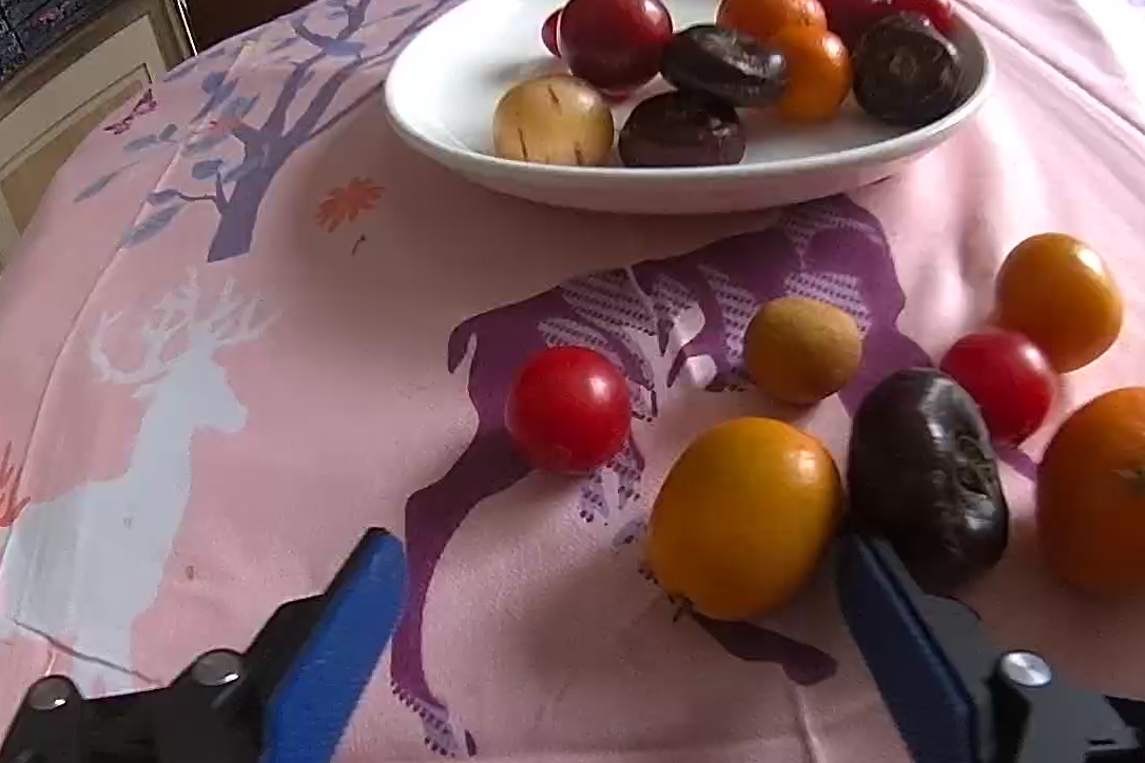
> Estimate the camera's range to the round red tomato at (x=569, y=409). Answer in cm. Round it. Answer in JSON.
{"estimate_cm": 14}
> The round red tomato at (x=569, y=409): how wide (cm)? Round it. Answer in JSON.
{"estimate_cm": 3}
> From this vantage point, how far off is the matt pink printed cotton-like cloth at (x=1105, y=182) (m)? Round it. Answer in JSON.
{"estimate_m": 0.20}
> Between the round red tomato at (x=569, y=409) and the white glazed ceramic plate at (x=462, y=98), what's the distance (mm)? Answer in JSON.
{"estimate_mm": 186}
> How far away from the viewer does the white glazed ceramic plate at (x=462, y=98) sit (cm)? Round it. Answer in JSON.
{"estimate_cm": 26}
